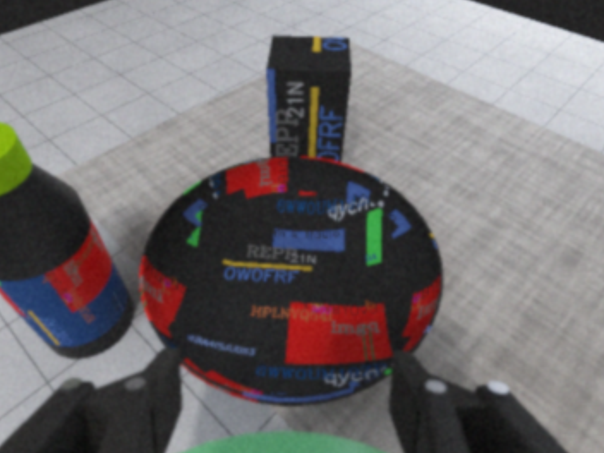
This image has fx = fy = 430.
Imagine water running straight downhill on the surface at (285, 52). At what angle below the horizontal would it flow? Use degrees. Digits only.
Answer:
0
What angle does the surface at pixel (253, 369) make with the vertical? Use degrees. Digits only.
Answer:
59
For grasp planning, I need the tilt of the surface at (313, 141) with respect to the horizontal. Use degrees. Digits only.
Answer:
90
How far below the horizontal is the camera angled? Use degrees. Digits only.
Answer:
49
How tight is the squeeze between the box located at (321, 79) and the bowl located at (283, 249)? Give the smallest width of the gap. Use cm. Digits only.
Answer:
0.8
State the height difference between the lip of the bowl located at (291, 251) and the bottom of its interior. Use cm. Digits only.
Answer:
3.7
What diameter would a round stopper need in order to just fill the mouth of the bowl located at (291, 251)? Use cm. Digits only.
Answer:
15.3
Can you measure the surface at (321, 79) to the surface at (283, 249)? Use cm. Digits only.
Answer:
10.5
